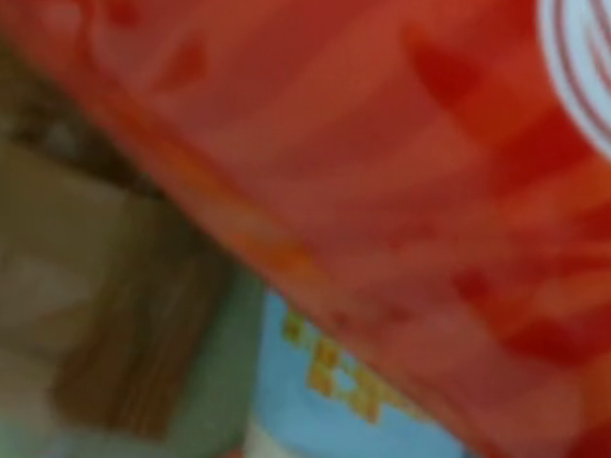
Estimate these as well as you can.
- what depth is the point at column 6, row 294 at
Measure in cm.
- 15.8 cm
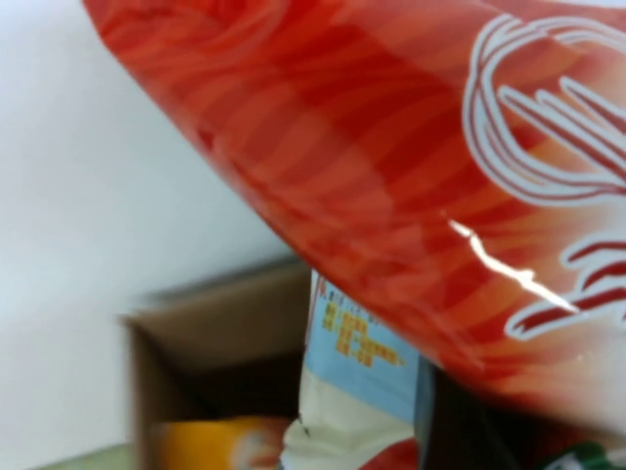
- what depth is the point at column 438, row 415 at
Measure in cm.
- 8.4 cm
